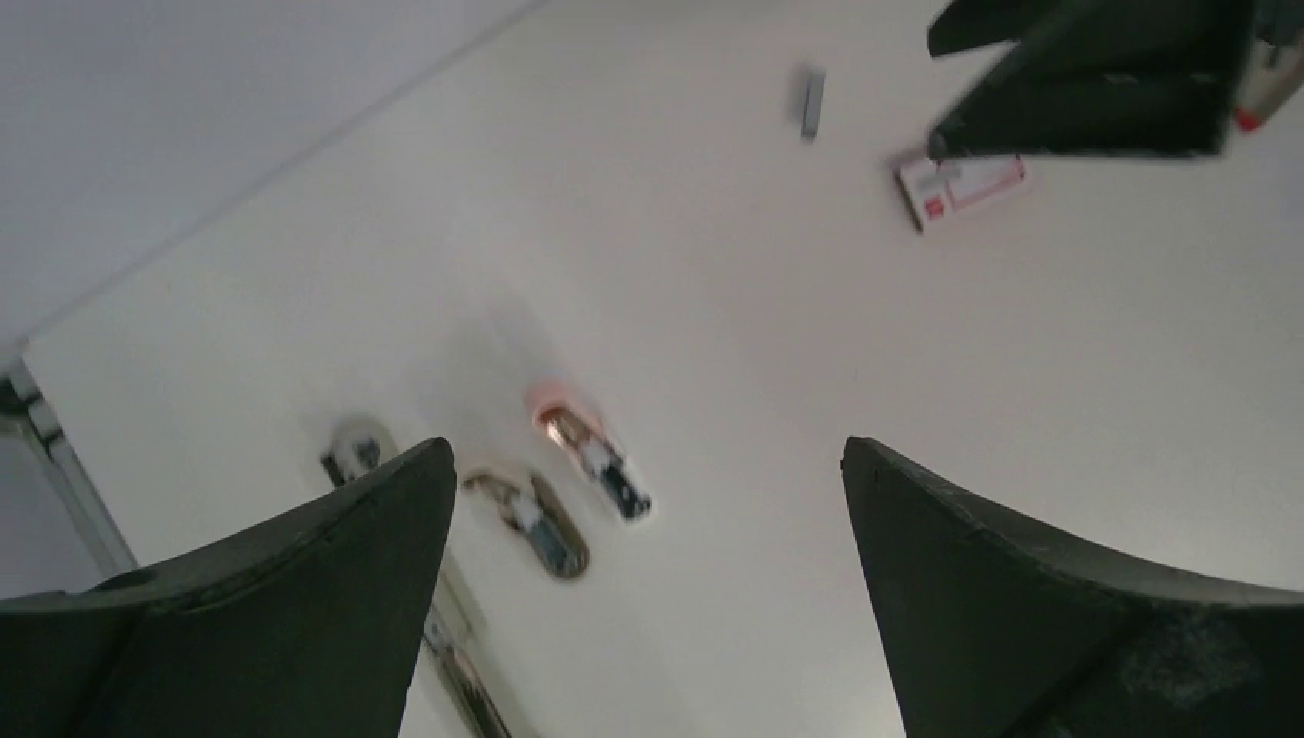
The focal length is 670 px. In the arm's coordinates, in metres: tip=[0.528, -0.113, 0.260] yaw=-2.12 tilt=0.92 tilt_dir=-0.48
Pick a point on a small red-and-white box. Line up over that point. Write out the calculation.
Small red-and-white box: pixel (961, 185)
Going straight down, the gripper lands at: (688, 418)
Error right in the image ≈ 0.157 m
Error up in the image ≈ 0.132 m
Image right, in the arm's axes = (cos(yaw), sin(yaw)) = (cos(-2.12), sin(-2.12)) = (-0.522, -0.853)
Image up, in the arm's axes = (-sin(yaw), cos(yaw)) = (0.853, -0.522)
Move = error right × image right + error up × image up = 0.157 × (-0.522, -0.853) + 0.132 × (0.853, -0.522) = (0.031, -0.203) m
Goal = tip + move = (0.528, -0.113) + (0.031, -0.203) = (0.559, -0.316) m
Distance to move = √(0.031² + (-0.203)²) = 0.205 m
Lined up before the move (within 0.02 m)? 0.205 ≥ 0.02, so no
